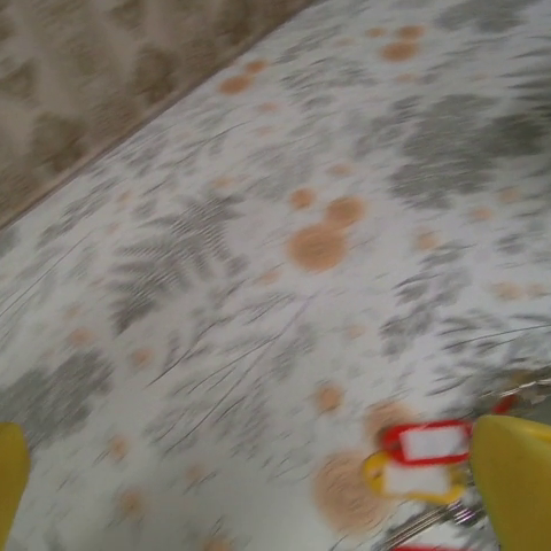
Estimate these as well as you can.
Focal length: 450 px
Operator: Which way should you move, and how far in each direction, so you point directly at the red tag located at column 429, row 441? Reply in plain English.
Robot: Aiming the tool tip at the red tag located at column 429, row 441 without moving forward requires 103 millimeters right and 116 millimeters down.
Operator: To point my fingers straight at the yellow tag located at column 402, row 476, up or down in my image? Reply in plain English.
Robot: To point right at the yellow tag located at column 402, row 476, the image-frame shift for the gripper is down.
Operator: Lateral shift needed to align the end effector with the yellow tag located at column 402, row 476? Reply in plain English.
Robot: In the left-right direction, the yellow tag located at column 402, row 476 is displaced from the claw by 85 millimeters right.
